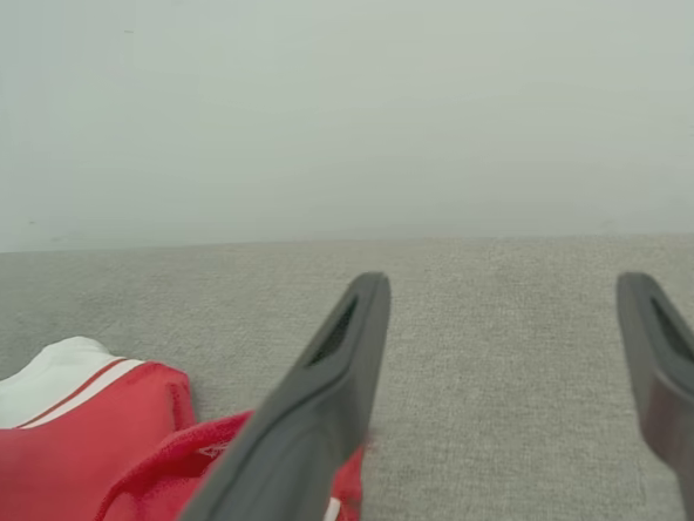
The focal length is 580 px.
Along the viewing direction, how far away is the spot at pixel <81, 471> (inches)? Approximately 10.2 in.
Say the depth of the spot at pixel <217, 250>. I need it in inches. Approximately 21.2 in.
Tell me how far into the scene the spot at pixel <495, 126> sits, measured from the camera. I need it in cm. Approximately 58.2 cm.
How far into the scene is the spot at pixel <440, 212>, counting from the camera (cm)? Approximately 66.0 cm.
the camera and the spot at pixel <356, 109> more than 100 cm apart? No.
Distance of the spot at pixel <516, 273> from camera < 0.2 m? No.
